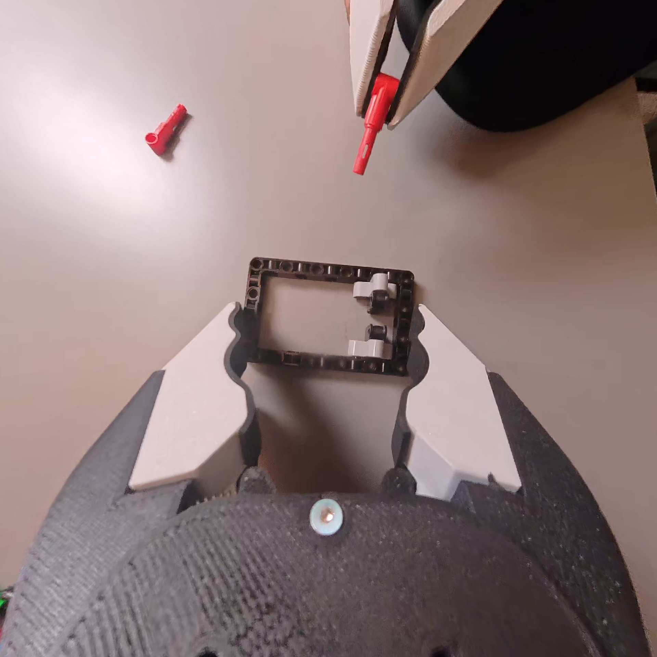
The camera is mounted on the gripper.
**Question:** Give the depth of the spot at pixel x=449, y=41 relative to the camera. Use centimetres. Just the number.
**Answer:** 8.8

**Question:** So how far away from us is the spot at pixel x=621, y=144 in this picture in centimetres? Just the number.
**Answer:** 16.5

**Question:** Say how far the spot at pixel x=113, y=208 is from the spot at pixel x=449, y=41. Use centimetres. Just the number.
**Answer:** 17.7

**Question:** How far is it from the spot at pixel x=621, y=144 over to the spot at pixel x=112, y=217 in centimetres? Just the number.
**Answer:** 30.2

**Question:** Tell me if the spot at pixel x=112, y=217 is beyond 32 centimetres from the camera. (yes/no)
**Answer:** no

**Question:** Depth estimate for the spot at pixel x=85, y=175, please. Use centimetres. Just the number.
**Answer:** 15.9

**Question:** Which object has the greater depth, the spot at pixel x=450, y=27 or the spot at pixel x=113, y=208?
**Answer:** spot at pixel x=113, y=208

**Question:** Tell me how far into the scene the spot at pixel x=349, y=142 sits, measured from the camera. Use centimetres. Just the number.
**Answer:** 16.4

